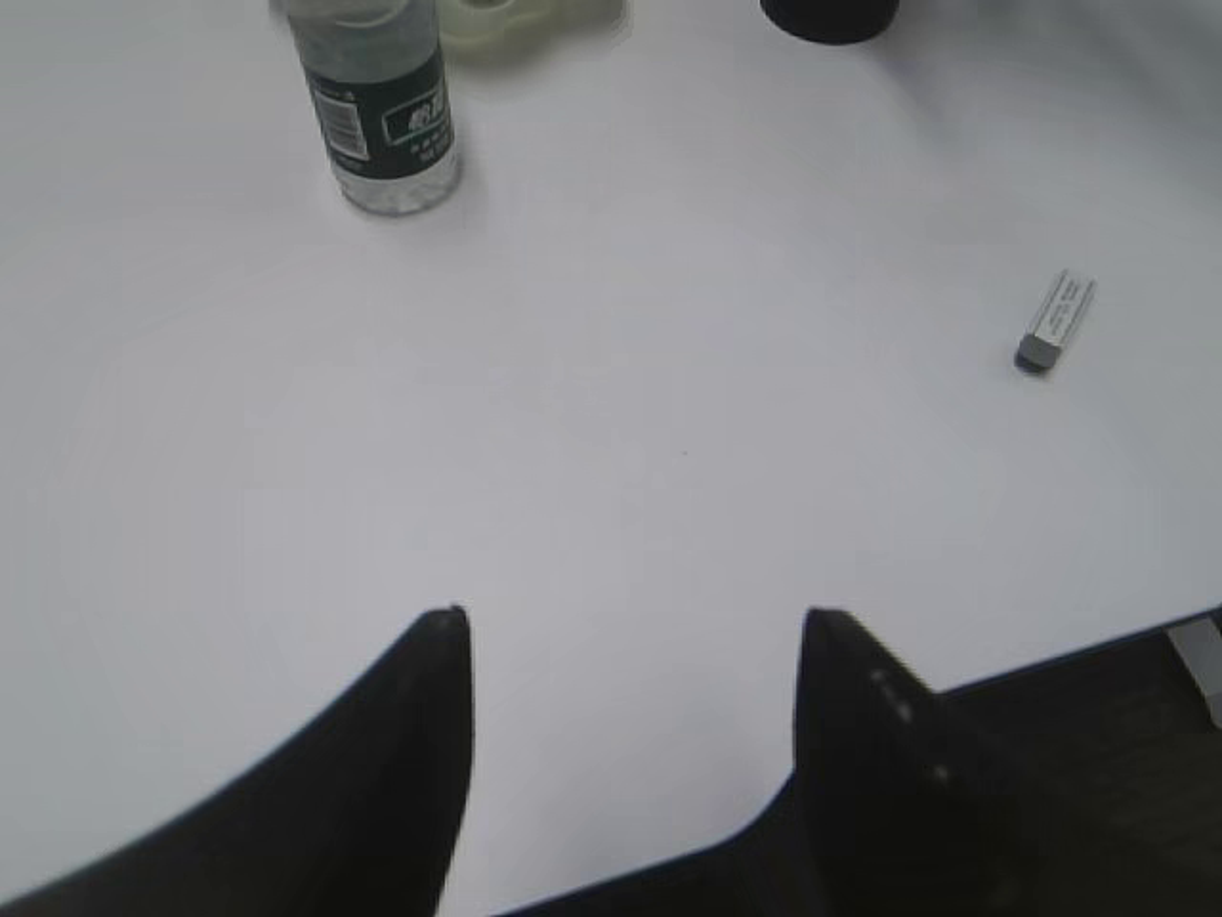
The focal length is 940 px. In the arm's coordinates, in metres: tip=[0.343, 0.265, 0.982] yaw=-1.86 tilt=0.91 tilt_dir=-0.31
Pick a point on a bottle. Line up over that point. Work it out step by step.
Bottle: pixel (371, 52)
Spot straight below the gripper: (597, 868)
Gap right in the picture ≈ -0.095 m
Gap up in the picture ≈ 0.276 m
Picture right, in the arm's axes = (cos(yaw), sin(yaw)) = (cos(-1.86), sin(-1.86)) = (-0.285, -0.958)
Picture up, in the arm's axes = (-sin(yaw), cos(yaw)) = (0.958, -0.285)
Move = gap right × picture right + gap up × picture up = -0.095 × (-0.285, -0.958) + 0.276 × (0.958, -0.285) = (0.291, 0.012) m
Goal = tip + move = (0.343, 0.265) + (0.291, 0.012) = (0.634, 0.277) m
Length of the move = √(0.291² + 0.012²) = 0.291 m
Lined up before the move (within 0.02 m)? 0.291 ≥ 0.02, so no
